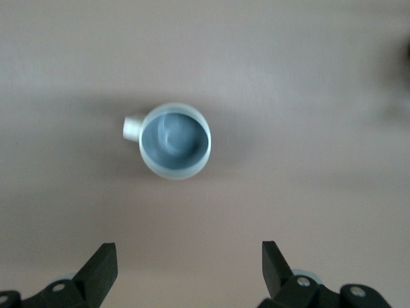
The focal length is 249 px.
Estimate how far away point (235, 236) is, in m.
0.416
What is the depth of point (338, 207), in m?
0.406
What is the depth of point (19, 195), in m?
0.393
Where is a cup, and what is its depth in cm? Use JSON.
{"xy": [174, 140], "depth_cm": 36.9}
